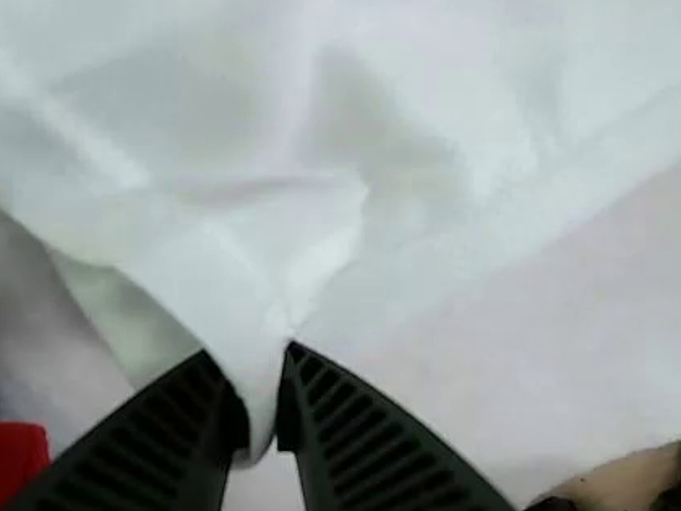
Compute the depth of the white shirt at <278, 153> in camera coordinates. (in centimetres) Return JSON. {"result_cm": 14.6}
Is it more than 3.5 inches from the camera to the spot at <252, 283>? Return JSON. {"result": true}
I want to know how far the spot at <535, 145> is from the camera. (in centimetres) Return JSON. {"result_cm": 15.9}
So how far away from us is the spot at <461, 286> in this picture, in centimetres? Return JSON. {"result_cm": 16.9}
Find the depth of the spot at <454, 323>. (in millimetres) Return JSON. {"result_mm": 165}
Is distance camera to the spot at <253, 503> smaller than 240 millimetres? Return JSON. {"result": true}
